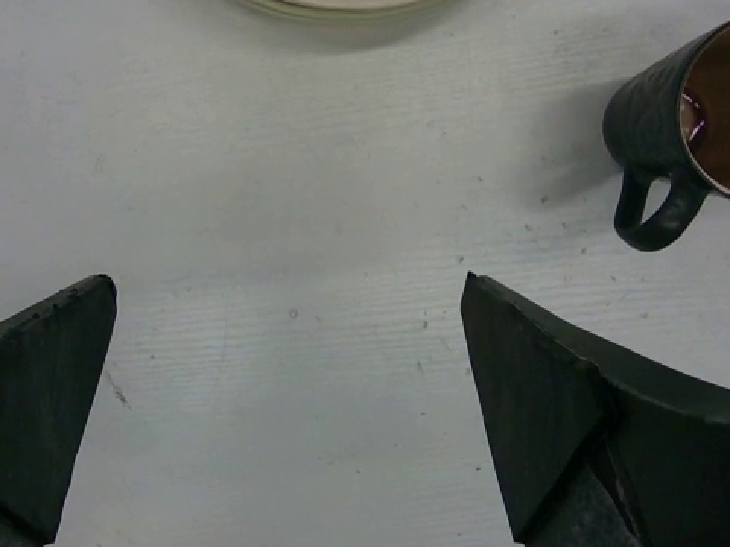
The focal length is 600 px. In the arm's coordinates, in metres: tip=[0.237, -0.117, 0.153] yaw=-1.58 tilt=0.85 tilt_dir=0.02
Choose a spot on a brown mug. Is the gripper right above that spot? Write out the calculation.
Brown mug: at (703, 120)
Spot straight below the gripper: (302, 271)
Gap right in the image: about 0.187 m
Gap up in the image: about 0.074 m
Image right, in the arm's axes = (cos(yaw), sin(yaw)) = (cos(-1.58), sin(-1.58)) = (-0.009, -1.000)
Image up, in the arm's axes = (-sin(yaw), cos(yaw)) = (1.000, -0.009)
Move = gap right * image right + gap up * image up = 0.187 * (-0.009, -1.000) + 0.074 * (1.000, -0.009) = (0.072, -0.188) m
Goal = tip + move = (0.237, -0.117) + (0.072, -0.188) = (0.309, -0.305) m
Distance to move = sqrt(0.072^2 + (-0.188)^2) = 0.201 m
Lined up (within 0.02 m)? 0.201 >= 0.02, so no
